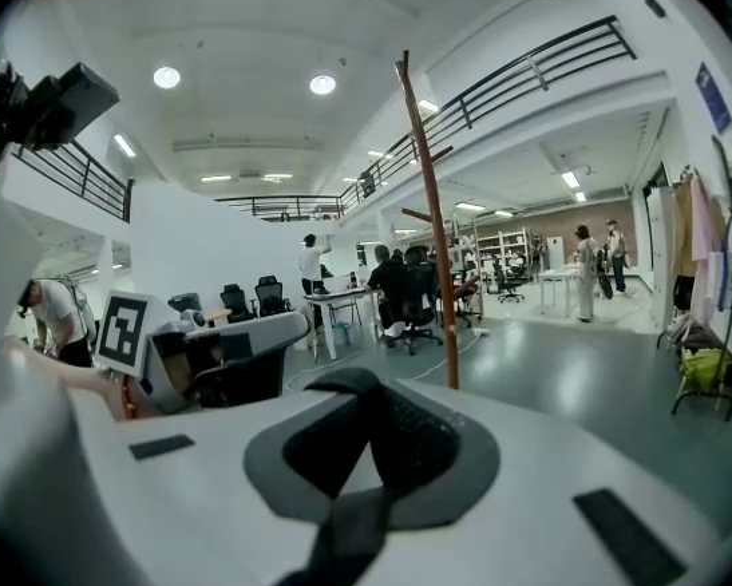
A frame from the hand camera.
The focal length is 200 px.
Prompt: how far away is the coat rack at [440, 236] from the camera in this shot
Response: Roughly 1.6 ft

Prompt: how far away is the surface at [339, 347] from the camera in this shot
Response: Roughly 9.0 ft

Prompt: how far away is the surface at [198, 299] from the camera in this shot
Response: Roughly 10.9 ft

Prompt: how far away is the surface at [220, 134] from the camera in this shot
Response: Roughly 14.3 ft

